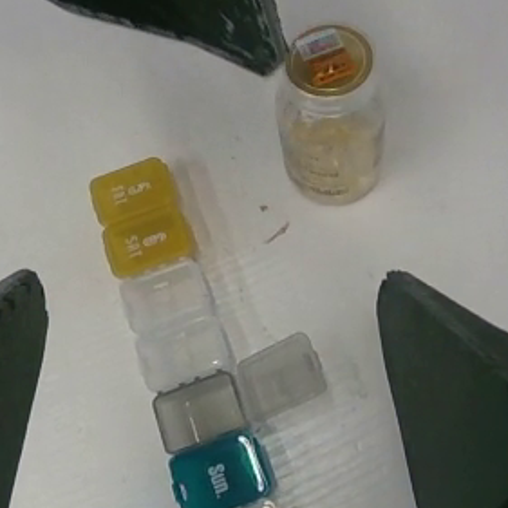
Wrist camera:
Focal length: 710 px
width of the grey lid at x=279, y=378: 3 centimeters
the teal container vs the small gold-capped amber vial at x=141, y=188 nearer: The teal container
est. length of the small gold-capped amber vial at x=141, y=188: 4 centimeters
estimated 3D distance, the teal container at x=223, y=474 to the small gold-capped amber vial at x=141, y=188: 14 centimeters
